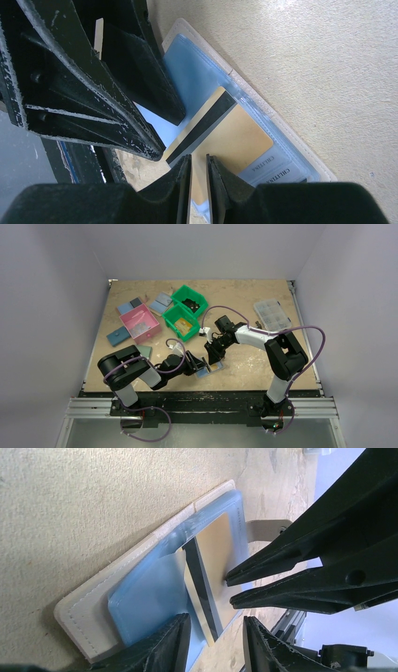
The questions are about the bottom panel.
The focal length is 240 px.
The open card holder near 91,623, left of the hand or right of it?

left

